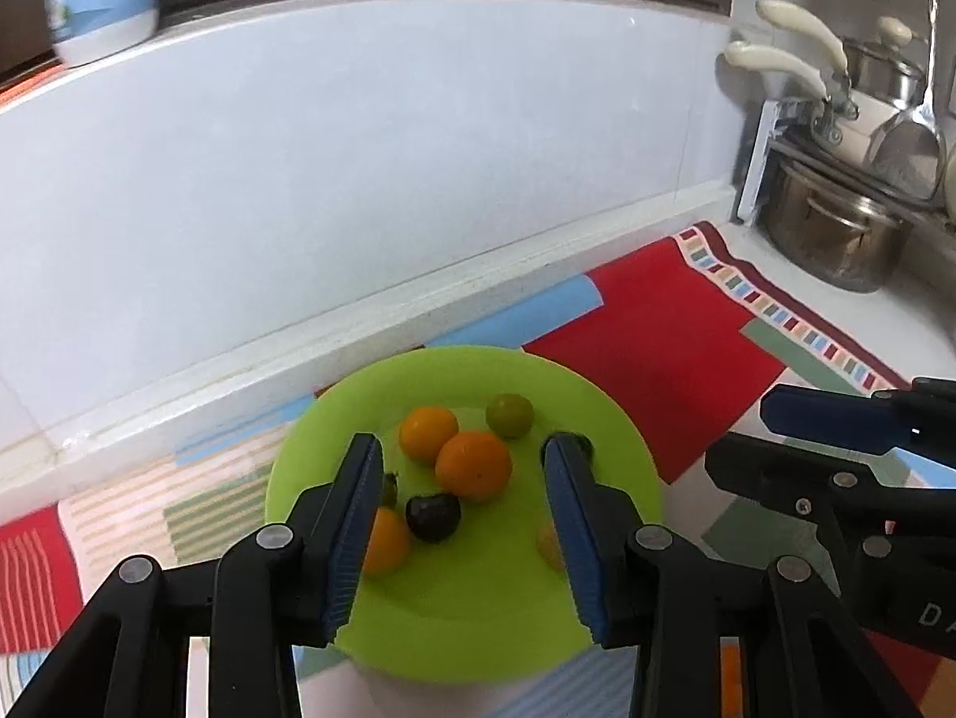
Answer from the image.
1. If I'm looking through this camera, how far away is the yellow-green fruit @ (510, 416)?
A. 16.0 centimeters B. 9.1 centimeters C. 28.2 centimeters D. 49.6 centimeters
C
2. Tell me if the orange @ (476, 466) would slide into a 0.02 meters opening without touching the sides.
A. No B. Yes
A
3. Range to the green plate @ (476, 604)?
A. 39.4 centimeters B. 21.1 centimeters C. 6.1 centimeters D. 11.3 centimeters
B
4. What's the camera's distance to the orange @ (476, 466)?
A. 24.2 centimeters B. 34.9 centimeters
A
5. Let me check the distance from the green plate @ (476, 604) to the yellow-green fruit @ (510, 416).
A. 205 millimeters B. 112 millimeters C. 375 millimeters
B
